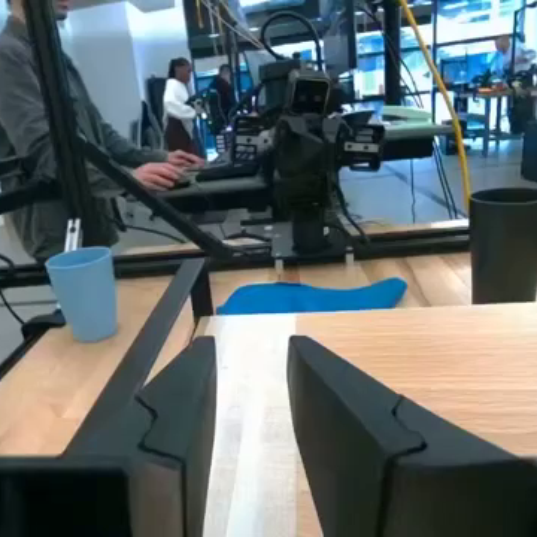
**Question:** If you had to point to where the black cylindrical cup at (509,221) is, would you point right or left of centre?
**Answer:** Right.

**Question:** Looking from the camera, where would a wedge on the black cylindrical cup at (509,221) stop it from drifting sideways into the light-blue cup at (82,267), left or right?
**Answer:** Left.

